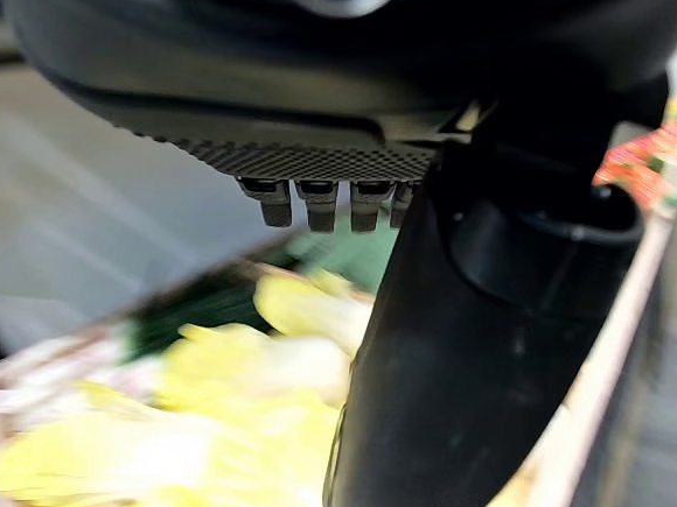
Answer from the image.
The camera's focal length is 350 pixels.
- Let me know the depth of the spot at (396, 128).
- 6.1 cm
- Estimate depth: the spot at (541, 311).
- 5.9 cm
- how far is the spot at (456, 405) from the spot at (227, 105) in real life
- 6.9 cm
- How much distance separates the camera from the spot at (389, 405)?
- 7.6 cm
